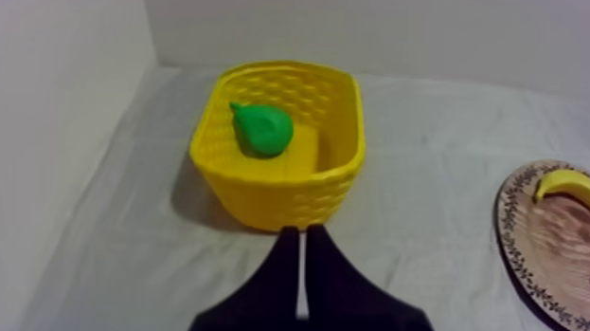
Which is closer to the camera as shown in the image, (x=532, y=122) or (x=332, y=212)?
(x=332, y=212)

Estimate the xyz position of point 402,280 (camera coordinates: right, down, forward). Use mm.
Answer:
(124, 133, 398)

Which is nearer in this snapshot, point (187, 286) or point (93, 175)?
point (187, 286)

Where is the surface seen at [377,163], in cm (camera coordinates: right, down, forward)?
(12.2, -0.3, 53.3)

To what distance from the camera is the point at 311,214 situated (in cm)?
41.1

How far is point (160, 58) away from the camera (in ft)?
2.355

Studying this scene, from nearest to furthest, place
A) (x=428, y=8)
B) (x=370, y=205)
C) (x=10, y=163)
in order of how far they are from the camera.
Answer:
(x=10, y=163), (x=370, y=205), (x=428, y=8)

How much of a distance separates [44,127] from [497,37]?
792 mm

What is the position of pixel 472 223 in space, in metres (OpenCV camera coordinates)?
(0.240, 0.079, 0.452)

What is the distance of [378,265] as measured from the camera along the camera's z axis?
1.357 feet

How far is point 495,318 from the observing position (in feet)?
1.159

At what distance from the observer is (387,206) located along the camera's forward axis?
477 mm

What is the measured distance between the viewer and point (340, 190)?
0.391m

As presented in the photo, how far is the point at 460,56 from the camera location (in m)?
0.658

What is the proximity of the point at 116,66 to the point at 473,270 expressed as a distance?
24.99 inches

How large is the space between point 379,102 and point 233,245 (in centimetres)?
37.0

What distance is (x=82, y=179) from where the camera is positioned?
49.2cm

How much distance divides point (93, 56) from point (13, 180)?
244 mm

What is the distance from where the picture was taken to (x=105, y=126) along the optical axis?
0.553 metres

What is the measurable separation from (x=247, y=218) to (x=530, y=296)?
0.369 m

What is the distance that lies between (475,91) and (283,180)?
1.710 ft

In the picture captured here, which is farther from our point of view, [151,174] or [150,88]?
[150,88]

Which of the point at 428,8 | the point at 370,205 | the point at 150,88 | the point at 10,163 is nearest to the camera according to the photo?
the point at 10,163
